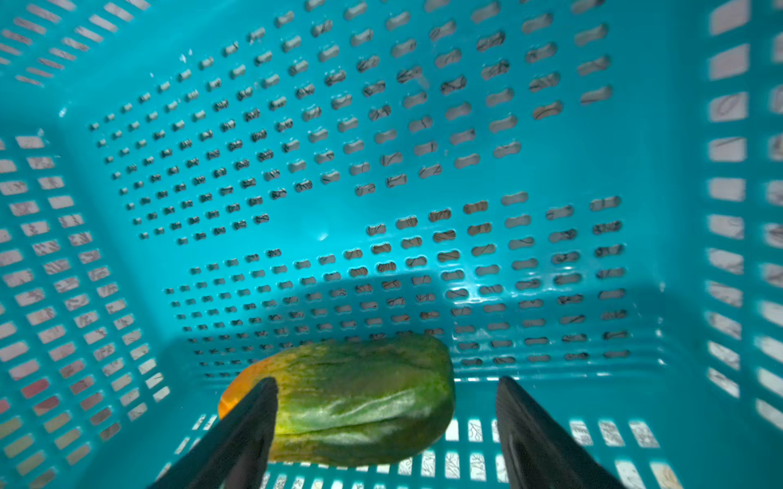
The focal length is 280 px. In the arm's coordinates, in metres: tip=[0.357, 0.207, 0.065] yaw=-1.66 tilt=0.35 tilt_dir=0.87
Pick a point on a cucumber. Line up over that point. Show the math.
Cucumber: pixel (365, 398)
Going straight down, the gripper lands at: (407, 329)
Offset right in the image: about -0.012 m
Offset up in the image: about -0.014 m
Image right, in the arm's axes = (cos(yaw), sin(yaw)) = (cos(-1.66), sin(-1.66)) = (-0.089, -0.996)
Image up, in the arm's axes = (-sin(yaw), cos(yaw)) = (0.996, -0.089)
Move = offset right * image right + offset up * image up = -0.012 * (-0.089, -0.996) + (-0.014) * (0.996, -0.089) = (-0.013, 0.013) m
New position = tip + move = (0.357, 0.207) + (-0.013, 0.013) = (0.344, 0.220) m
Distance to move = sqrt((-0.013)^2 + 0.013^2) = 0.018 m
Lined up to begin with (within 0.02 m)? 0.018 < 0.02, so yes
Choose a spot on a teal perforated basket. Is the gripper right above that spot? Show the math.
Teal perforated basket: pixel (498, 177)
Going straight down, the gripper lands at: (407, 329)
Offset right in the image: about 0.034 m
Offset up in the image: about 0.066 m
Image right, in the arm's axes = (cos(yaw), sin(yaw)) = (cos(-1.66), sin(-1.66)) = (-0.089, -0.996)
Image up, in the arm's axes = (-sin(yaw), cos(yaw)) = (0.996, -0.089)
Move = offset right * image right + offset up * image up = 0.034 * (-0.089, -0.996) + 0.066 * (0.996, -0.089) = (0.063, -0.040) m
New position = tip + move = (0.357, 0.207) + (0.063, -0.040) = (0.420, 0.167) m
Distance to move = sqrt(0.063^2 + (-0.040)^2) = 0.075 m
Lined up (within 0.02 m)? 0.075 >= 0.02, so no
